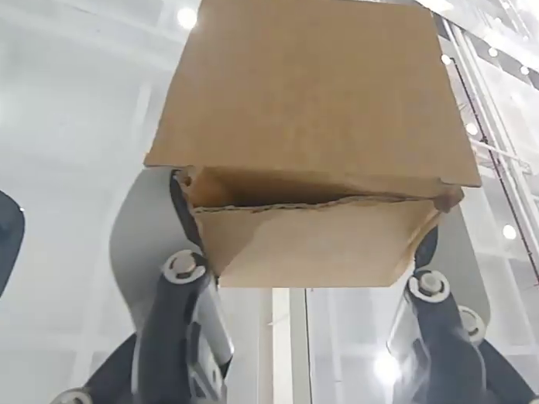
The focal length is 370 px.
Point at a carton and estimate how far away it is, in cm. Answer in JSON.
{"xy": [310, 124], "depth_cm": 9.2}
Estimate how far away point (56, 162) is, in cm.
566.9
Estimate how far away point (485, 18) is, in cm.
785.4
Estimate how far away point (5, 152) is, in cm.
530.9
